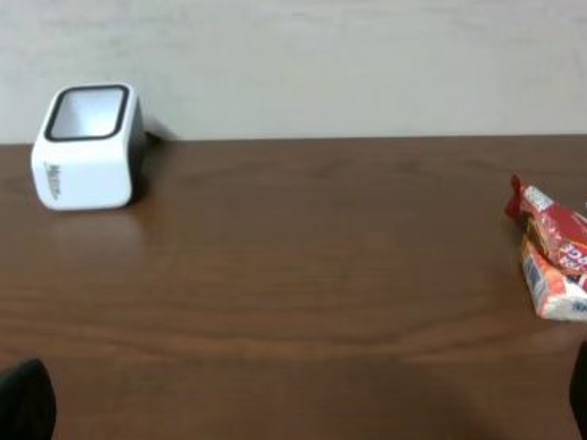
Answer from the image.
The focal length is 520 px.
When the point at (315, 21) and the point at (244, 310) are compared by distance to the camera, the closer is the point at (244, 310).
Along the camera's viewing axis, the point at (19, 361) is 13.2 inches out.
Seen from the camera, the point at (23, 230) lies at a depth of 18.5 inches.
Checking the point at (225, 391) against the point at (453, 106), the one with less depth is the point at (225, 391).
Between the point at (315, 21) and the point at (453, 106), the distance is 7.2 inches.
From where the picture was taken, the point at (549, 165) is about 21.1 inches away.
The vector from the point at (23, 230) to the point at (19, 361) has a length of 6.7 inches.
